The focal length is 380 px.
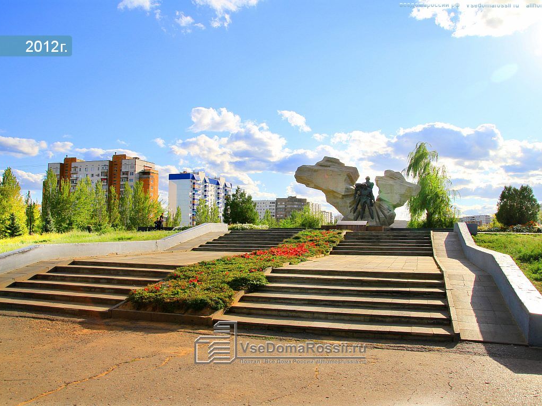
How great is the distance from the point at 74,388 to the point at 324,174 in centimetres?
2439

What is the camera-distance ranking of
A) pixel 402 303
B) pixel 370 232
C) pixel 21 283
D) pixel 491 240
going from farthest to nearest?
pixel 370 232, pixel 491 240, pixel 21 283, pixel 402 303

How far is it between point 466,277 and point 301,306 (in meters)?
3.91

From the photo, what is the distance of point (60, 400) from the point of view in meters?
3.80

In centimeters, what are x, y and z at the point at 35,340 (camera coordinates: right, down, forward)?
(-365, 214, 603)

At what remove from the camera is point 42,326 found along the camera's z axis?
6.88 m

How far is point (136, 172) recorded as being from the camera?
73636 millimetres

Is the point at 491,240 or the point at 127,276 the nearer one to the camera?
the point at 127,276

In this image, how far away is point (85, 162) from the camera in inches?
2931

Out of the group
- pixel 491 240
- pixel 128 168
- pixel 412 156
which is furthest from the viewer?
pixel 128 168

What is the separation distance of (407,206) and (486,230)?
22.2 ft

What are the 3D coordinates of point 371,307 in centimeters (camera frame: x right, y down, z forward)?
(182, 190, 688)

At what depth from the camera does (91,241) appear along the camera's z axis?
49.8 feet

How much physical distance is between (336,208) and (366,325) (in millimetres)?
21944

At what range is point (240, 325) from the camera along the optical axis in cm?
651

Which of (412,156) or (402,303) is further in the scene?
(412,156)

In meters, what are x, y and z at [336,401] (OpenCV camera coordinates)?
(0.64, 1.95, 3.75)

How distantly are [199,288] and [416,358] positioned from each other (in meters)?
4.31

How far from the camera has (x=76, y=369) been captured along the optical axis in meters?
4.68

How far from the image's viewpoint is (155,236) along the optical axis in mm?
18135

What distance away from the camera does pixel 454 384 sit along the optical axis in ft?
13.5

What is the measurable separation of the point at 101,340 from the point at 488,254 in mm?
8233

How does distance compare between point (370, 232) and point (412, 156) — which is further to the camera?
point (412, 156)
